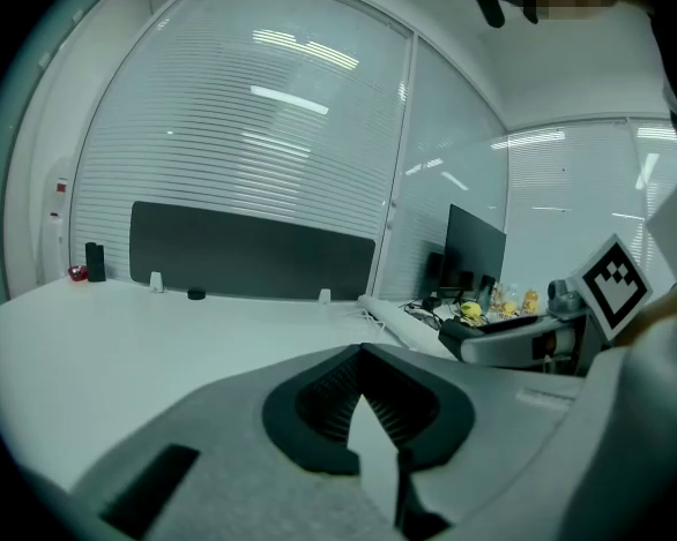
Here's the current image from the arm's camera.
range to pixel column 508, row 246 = 104 cm
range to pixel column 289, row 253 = 51 cm
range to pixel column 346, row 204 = 57 cm
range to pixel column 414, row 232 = 71 cm
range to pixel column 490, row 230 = 69 cm
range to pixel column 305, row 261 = 53 cm
